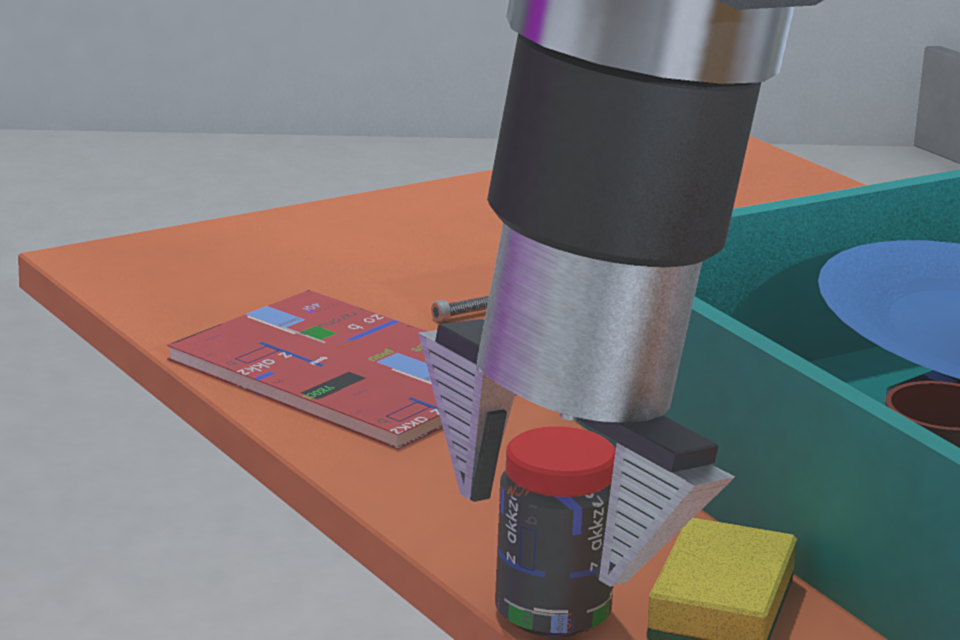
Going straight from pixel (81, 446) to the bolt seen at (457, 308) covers 1.7 meters.
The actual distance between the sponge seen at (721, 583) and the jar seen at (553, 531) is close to 0.1 meters.
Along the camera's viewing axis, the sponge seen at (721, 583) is 1.2 meters out.
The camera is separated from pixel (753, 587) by 1.2 meters.
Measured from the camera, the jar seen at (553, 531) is 1.2 meters away.
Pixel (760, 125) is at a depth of 4.6 meters.
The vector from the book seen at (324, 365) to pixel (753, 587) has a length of 0.4 meters.
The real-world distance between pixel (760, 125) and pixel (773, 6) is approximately 4.1 meters.
